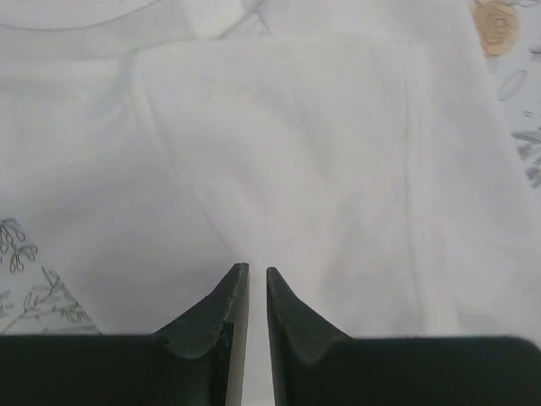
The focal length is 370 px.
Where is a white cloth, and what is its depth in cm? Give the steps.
Location: (346, 161)
Edges: (36, 243), (534, 205)
Size in the image = sqrt((534 - 36)^2 + (243 - 205)^2) = 499 px
Real size ≈ 26.0 cm
Depth = focal length * real size / size in the image = 370 * 26.0 / 499 = 19.3 cm
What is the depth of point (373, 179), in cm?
18.9
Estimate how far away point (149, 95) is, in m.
0.17
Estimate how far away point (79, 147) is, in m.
0.17
